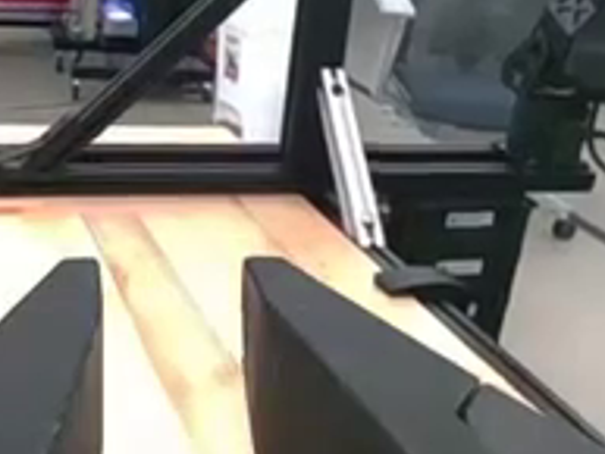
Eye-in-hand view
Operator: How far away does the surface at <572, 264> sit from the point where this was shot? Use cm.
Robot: Approximately 330.9 cm.
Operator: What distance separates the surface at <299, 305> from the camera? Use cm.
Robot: Approximately 9.4 cm.
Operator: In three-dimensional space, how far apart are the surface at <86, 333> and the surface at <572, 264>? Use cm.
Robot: Approximately 332.4 cm.
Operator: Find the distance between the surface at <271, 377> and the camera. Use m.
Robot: Approximately 0.095 m.
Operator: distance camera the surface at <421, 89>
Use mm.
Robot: Approximately 3938 mm.
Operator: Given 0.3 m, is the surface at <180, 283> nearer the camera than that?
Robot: No.
